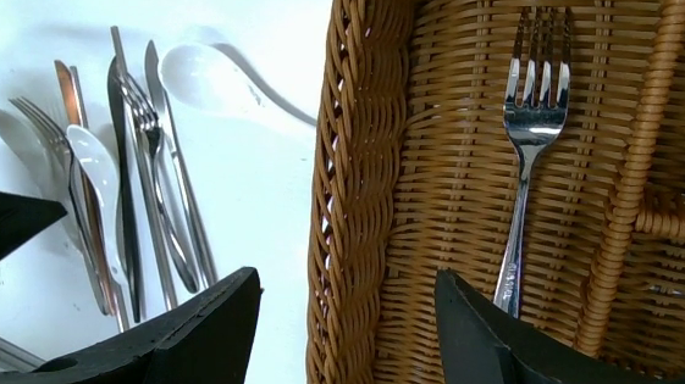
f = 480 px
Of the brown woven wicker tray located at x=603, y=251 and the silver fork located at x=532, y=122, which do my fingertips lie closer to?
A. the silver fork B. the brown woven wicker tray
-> B.
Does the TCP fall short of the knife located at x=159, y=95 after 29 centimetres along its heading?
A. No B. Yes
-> A.
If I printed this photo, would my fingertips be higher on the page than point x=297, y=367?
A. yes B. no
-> A.
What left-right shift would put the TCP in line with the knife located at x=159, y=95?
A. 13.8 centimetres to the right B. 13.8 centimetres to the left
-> B.
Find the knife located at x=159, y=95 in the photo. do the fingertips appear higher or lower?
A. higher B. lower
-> B.
